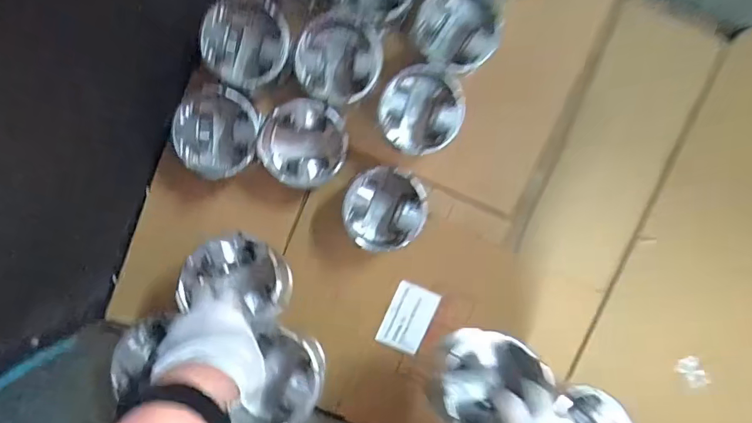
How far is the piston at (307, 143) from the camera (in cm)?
58.2
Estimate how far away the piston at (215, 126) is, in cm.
57.4
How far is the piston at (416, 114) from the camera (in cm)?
58.7
